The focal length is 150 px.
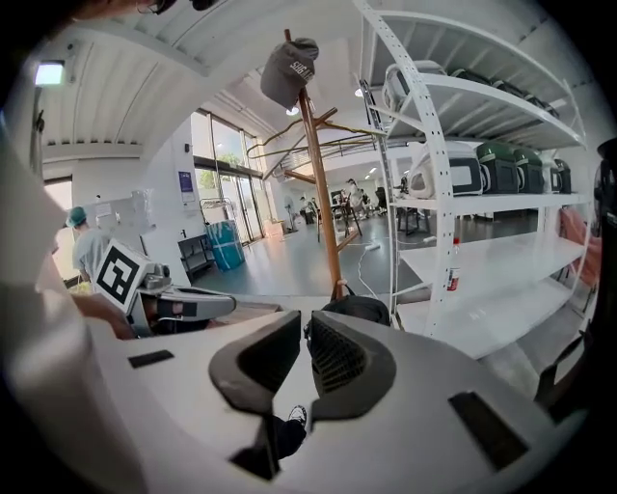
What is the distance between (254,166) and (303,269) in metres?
5.178

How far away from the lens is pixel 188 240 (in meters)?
2.259

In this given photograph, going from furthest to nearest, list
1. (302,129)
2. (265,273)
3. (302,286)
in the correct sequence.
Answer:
(265,273), (302,286), (302,129)

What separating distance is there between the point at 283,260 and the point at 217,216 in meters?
2.361

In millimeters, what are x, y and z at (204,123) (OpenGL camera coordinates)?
(-3003, 3400, -2922)

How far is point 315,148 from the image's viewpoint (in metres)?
0.374

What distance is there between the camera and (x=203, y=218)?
9.401 feet

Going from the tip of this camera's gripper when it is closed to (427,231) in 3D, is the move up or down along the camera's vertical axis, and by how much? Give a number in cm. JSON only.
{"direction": "up", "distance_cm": 27.3}

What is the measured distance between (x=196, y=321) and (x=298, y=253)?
8.514 ft

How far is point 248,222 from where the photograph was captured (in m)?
4.602

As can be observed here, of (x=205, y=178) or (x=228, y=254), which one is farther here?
(x=205, y=178)

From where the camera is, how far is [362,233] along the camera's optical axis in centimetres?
314.1

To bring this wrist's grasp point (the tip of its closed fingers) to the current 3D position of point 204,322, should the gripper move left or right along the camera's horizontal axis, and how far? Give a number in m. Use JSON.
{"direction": "left", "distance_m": 0.141}

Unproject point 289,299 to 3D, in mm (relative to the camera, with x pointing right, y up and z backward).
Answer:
(-194, -563, -1362)

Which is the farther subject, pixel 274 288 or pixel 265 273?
pixel 265 273

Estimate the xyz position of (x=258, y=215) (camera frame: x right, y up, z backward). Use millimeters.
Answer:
(-1866, 984, -5143)

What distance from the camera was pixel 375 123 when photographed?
75.9 centimetres

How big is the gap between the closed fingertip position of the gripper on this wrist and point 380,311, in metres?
0.394

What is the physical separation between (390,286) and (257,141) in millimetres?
6853

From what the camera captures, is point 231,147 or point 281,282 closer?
point 281,282

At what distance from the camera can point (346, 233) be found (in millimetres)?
3150

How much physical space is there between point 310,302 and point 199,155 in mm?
4271

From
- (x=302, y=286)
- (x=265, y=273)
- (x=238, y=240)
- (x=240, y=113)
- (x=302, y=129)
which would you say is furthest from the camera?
(x=240, y=113)

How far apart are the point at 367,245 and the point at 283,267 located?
1432 millimetres

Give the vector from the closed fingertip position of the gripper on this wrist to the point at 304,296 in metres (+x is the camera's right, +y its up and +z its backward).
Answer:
(-0.043, -0.463, -1.218)

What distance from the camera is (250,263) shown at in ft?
8.530

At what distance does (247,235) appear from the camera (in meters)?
4.535
